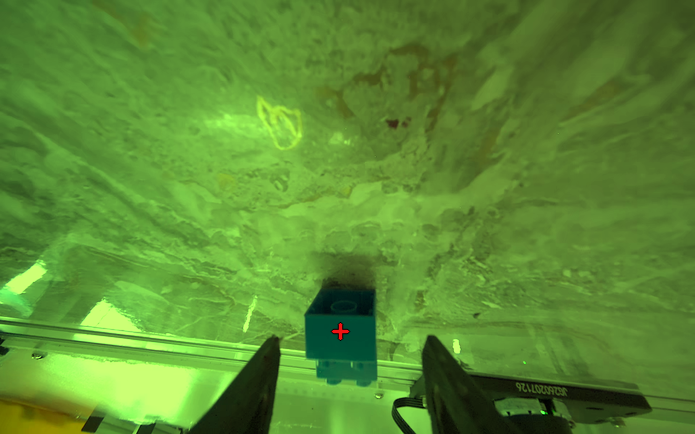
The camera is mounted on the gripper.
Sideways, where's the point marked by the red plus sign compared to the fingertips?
left 0.4 centimetres
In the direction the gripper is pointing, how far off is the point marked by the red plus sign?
1.1 centimetres
